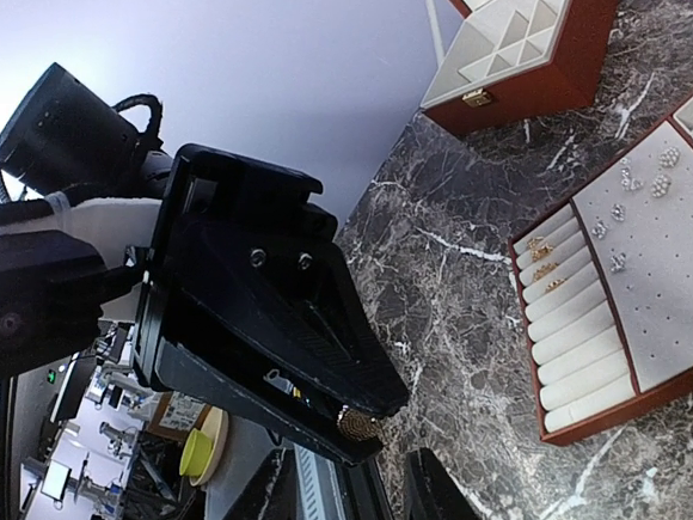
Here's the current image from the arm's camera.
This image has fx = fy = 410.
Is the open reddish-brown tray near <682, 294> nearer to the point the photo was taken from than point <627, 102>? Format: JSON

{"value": true}

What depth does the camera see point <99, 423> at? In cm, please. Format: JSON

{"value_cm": 332.4}

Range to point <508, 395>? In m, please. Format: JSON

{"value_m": 0.255}

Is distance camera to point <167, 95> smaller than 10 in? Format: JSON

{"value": false}

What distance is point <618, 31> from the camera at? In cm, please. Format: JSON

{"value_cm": 29.1}

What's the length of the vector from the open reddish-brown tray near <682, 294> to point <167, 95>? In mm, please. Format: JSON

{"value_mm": 766}

